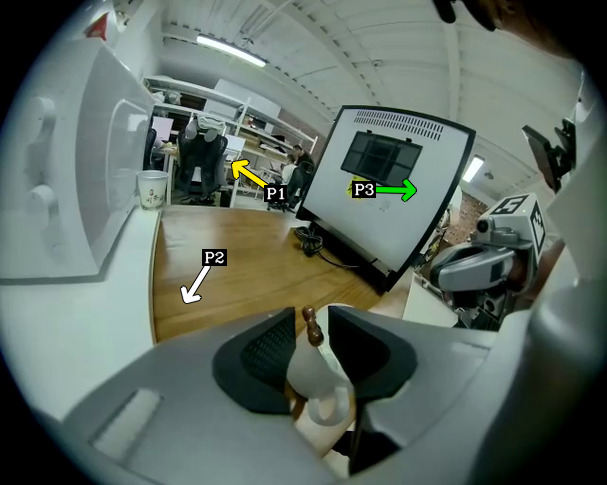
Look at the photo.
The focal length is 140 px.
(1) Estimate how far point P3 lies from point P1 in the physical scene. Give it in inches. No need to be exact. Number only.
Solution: 85
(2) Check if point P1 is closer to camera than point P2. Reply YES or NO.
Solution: NO
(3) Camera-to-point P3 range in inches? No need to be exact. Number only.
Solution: 11
